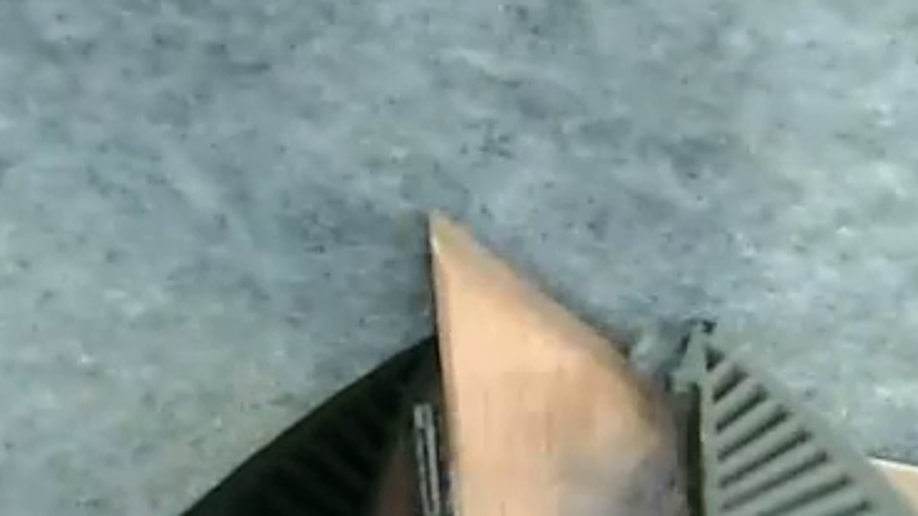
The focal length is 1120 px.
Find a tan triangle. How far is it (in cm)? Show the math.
Location: (549, 410)
Edge pixels: (447, 409), (647, 392)
Apparent span = sqrt((647 - 447)^2 + (409 - 392)^2) = 201 px
True span ≈ 2.0 cm
Distance from the camera = focal length * true span / apparent span = 1120 * 2.0 / 201 = 11.1 cm
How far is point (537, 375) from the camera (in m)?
0.11
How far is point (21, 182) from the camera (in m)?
0.11
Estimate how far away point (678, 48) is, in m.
0.09
